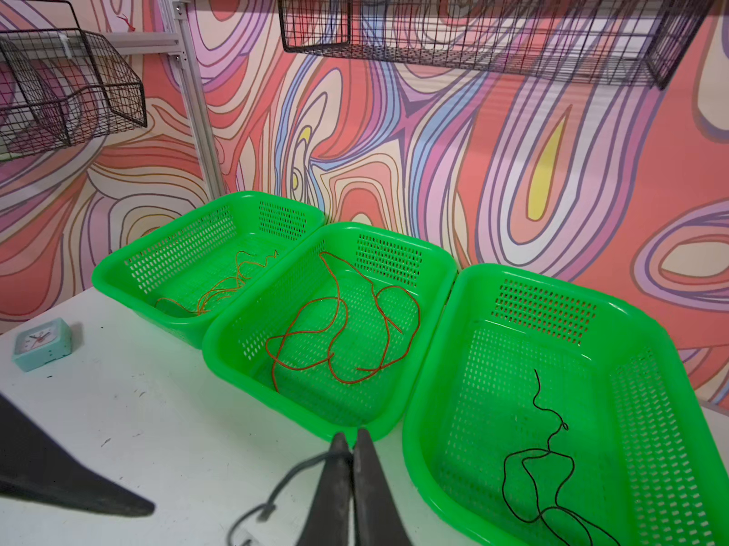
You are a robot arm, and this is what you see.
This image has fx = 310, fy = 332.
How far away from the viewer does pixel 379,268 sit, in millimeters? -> Around 617mm.
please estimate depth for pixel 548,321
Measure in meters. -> About 0.509m.
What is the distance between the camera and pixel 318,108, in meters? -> It's about 0.586m away.
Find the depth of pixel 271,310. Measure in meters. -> I'd say 0.482m.
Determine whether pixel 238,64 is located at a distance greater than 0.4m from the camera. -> yes
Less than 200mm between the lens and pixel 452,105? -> no
